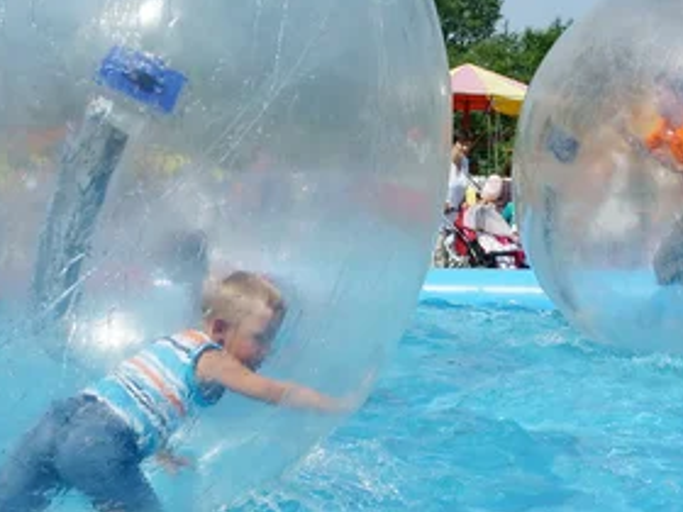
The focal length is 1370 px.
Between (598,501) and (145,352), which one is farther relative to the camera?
(598,501)

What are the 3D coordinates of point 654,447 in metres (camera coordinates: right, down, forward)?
(1.11, 0.68, 4.79)

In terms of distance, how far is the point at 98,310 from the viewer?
9.61ft

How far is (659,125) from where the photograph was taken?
18.6 ft

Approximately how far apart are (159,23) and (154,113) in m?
0.20

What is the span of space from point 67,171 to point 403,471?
6.51ft

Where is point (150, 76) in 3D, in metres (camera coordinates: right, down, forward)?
(-0.39, -0.37, 2.88)

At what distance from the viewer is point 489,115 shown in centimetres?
2588

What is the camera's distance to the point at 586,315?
620 centimetres

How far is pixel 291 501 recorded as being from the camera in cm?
401

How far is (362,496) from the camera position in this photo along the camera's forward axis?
4143 millimetres

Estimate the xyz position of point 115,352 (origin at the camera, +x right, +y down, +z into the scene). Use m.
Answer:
(-0.48, 0.21, 2.99)

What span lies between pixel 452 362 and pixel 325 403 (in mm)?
3181

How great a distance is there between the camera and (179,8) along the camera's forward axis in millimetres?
2959

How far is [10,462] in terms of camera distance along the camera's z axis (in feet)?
9.80

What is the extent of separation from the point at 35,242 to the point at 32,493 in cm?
59

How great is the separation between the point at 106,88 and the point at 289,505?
1.58 m

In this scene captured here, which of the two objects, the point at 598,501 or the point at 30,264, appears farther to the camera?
the point at 598,501

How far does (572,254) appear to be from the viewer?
19.8ft

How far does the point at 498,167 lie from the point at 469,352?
17.4m
